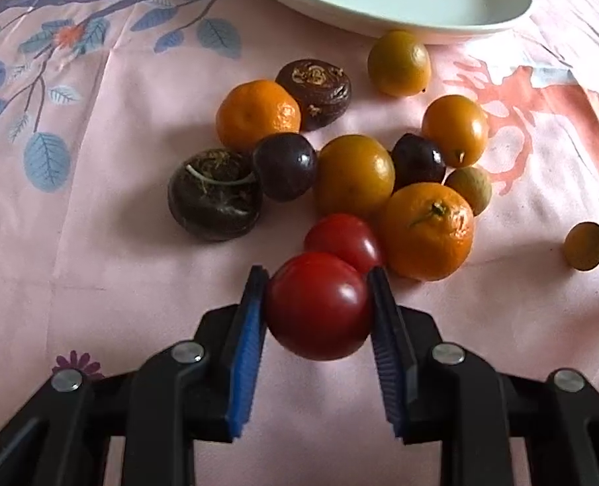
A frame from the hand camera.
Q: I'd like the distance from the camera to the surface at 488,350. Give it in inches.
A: 6.3 inches
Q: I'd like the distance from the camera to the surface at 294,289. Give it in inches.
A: 4.2 inches
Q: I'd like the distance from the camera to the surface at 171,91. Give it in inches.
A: 8.1 inches
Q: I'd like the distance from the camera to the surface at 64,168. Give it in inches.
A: 7.1 inches
